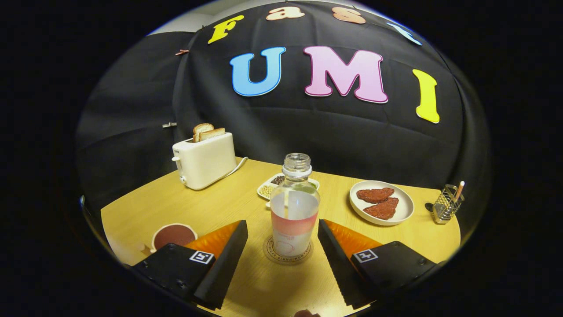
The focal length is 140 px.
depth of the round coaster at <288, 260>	18.0 centimeters.
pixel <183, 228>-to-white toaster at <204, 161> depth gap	24.7 centimeters.
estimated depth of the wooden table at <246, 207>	34.1 centimeters.
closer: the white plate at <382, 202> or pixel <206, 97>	The white plate at <382, 202>.
